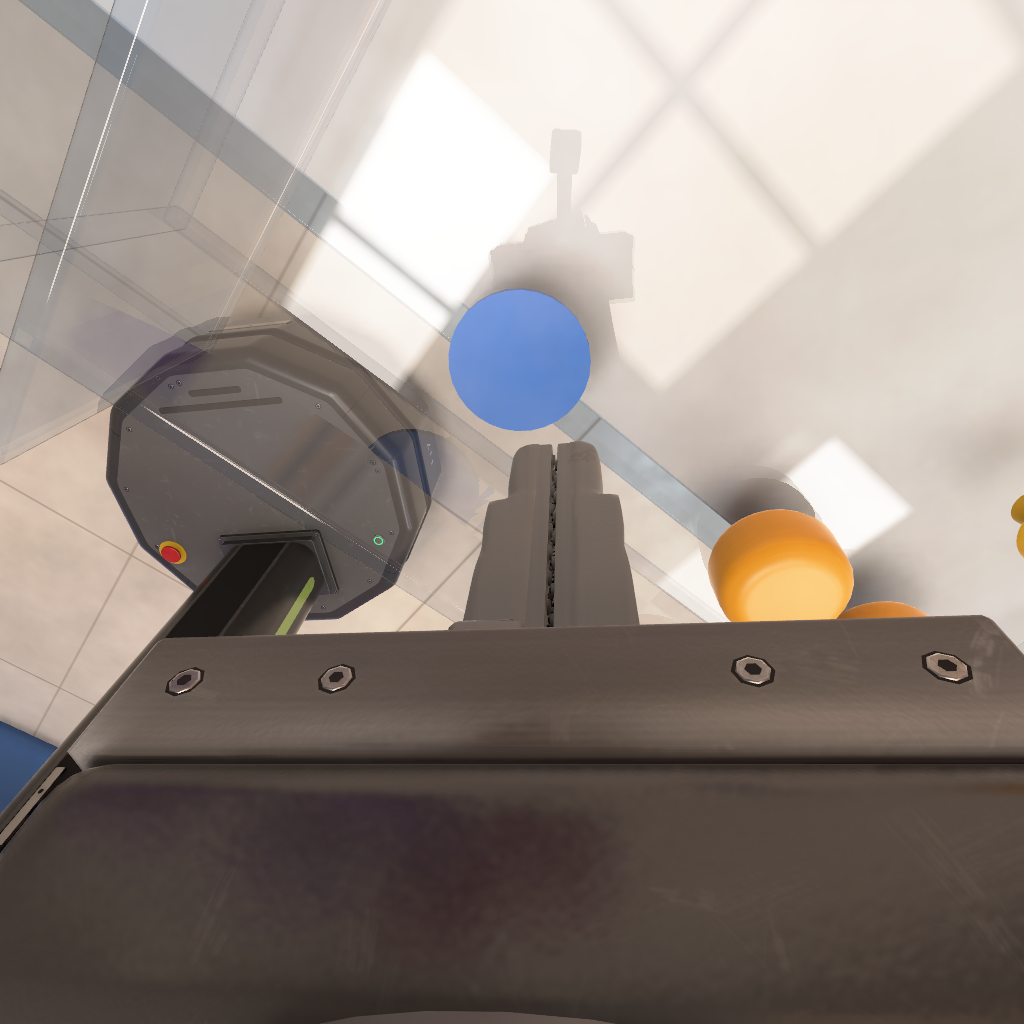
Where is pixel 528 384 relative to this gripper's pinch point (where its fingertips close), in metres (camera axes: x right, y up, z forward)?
(-0.005, 0.050, 0.113)

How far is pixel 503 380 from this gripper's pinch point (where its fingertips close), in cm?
12.5

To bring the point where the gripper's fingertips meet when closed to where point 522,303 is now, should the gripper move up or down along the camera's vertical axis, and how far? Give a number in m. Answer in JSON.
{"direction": "up", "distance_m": 0.081}

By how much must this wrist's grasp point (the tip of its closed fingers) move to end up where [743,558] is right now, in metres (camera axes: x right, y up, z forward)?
(0.099, -0.033, 0.120)

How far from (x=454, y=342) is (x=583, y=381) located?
62 mm

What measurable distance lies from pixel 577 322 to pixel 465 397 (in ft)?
0.206

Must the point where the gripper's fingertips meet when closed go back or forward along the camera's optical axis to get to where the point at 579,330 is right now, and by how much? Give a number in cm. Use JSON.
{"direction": "forward", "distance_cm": 9.9}

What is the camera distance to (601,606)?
9.9 cm

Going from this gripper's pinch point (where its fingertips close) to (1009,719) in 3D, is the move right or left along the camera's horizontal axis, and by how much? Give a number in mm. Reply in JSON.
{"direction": "right", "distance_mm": 38}

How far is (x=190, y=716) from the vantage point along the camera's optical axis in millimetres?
71

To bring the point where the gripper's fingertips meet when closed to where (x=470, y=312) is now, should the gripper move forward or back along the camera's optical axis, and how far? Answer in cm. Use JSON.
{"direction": "forward", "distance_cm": 9.8}

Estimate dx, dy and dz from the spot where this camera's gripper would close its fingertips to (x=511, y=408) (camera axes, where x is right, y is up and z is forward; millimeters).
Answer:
(-13, 40, 120)

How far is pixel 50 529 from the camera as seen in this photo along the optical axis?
1.357m

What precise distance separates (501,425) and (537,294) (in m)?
0.064

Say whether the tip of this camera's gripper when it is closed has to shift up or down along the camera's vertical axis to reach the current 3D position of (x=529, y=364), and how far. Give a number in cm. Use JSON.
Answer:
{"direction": "up", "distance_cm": 5.8}

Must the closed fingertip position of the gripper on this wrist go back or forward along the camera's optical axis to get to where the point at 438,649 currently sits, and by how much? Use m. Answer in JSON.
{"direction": "back", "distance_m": 0.086}

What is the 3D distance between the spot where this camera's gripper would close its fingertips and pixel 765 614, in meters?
0.180

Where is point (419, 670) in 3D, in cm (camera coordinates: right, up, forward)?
(-1.2, -2.0, 7.4)

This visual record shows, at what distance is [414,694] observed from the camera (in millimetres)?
70

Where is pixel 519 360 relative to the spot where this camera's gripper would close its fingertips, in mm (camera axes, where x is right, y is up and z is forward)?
(-9, 60, 108)
